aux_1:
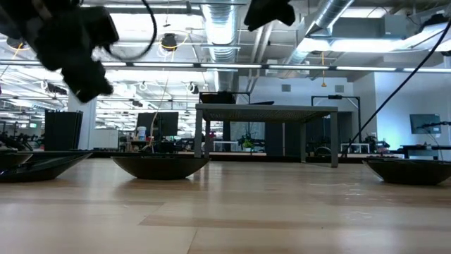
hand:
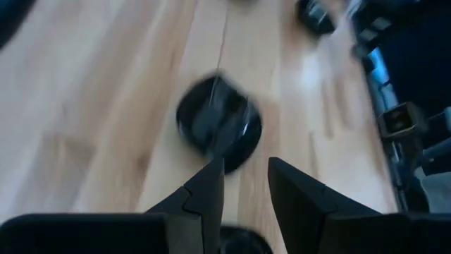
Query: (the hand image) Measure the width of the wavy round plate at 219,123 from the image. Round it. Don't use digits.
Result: eight centimetres
